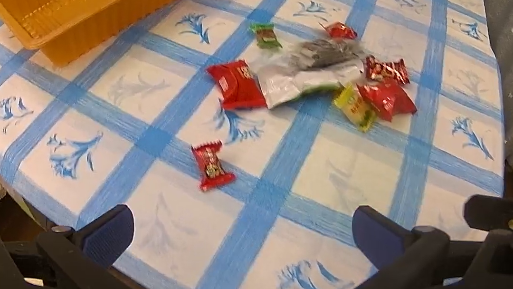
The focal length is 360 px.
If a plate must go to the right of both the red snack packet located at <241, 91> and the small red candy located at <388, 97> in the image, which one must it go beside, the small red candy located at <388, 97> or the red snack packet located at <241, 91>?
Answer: The small red candy.
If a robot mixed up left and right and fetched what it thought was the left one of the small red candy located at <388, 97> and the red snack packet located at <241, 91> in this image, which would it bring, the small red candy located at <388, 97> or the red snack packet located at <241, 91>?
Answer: The small red candy.
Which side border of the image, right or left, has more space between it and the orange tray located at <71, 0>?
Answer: Right.
